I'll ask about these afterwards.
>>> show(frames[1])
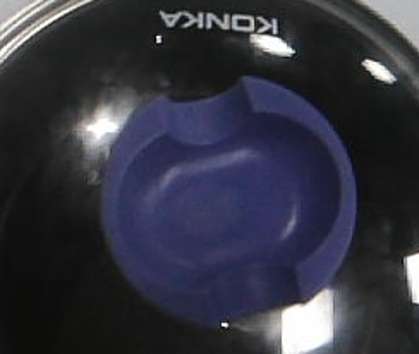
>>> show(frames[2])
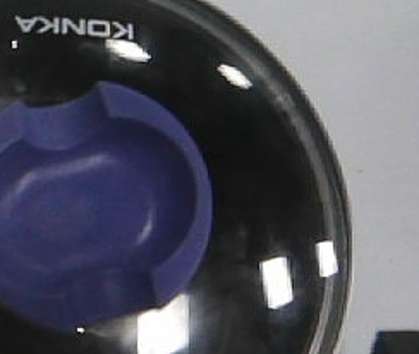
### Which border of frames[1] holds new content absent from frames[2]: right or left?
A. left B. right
A. left

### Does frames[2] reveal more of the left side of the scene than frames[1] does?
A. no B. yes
A. no

